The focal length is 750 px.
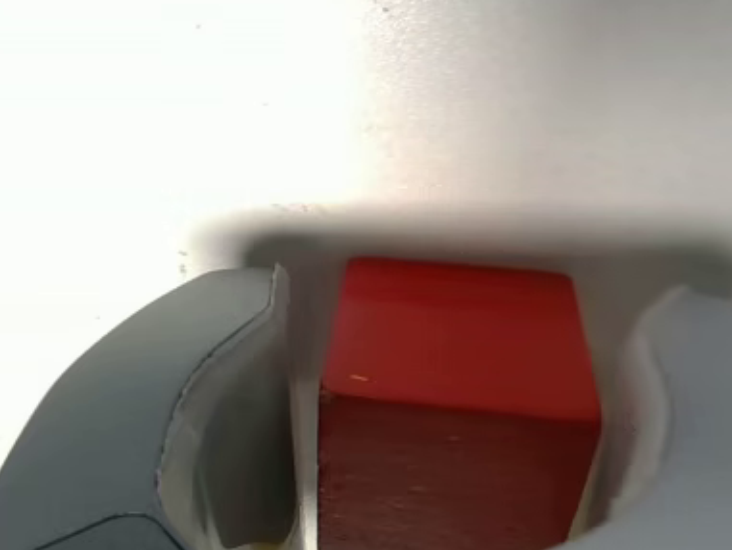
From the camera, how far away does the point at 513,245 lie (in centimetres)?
13.8

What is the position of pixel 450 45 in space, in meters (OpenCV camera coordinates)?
(0.013, -0.035, 0.121)

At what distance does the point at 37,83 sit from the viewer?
5.08 inches

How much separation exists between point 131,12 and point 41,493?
8.1 centimetres

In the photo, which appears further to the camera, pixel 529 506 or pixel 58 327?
pixel 58 327

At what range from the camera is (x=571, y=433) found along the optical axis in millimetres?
109

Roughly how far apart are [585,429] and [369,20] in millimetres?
69

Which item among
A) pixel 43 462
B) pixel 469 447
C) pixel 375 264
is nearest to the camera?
pixel 43 462

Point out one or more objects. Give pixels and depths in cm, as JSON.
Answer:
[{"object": "red block", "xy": [454, 391], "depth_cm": 11.1}]

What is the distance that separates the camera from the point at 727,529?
65 millimetres

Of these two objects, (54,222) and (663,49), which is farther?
(54,222)

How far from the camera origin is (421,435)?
0.367 feet

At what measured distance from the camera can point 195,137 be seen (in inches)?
5.19

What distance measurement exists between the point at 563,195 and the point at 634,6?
30mm

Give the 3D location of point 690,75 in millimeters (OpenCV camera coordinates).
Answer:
(48, -29, 120)

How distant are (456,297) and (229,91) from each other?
0.052 metres

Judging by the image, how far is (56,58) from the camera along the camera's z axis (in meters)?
0.126

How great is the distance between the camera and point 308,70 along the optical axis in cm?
12.4
